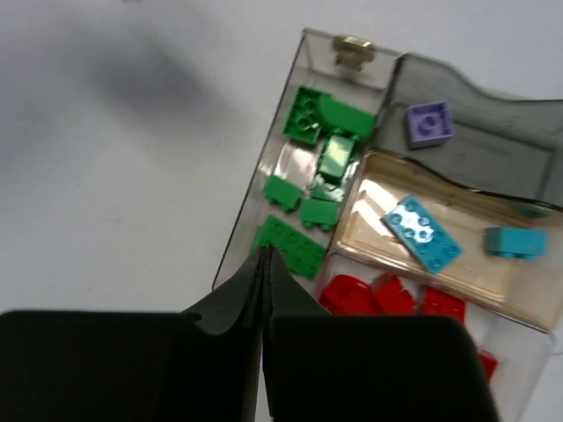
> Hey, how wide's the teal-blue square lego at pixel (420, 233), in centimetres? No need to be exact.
3 cm
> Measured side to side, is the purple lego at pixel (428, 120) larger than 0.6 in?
yes
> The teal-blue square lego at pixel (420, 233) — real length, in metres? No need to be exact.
0.06 m
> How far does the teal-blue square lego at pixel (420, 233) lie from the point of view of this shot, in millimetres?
286 mm
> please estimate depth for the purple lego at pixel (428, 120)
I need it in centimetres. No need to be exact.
30 cm
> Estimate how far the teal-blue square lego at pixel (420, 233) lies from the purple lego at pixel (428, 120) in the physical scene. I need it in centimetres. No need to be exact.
10 cm
